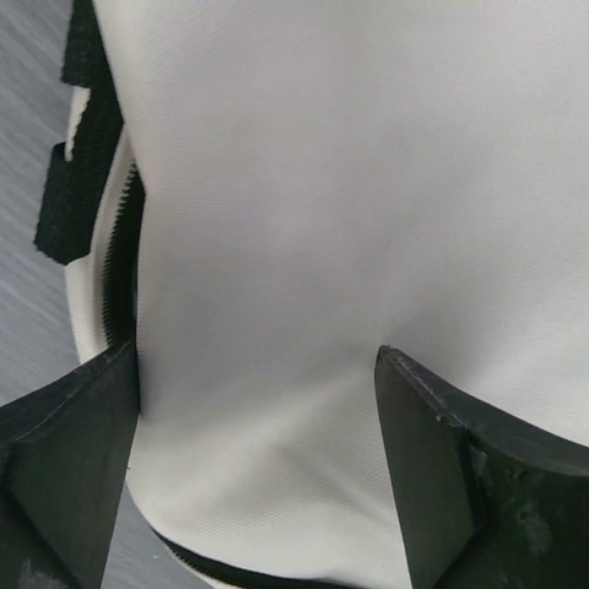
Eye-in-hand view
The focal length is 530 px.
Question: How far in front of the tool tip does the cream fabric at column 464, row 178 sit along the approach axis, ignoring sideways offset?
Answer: Around 22 millimeters forward.

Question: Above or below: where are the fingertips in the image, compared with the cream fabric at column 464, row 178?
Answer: The fingertips appear below the cream fabric at column 464, row 178 in the image.

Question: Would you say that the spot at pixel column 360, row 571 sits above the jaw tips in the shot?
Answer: No.

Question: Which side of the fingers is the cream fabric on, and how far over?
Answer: Looks like 51 millimeters to the right.

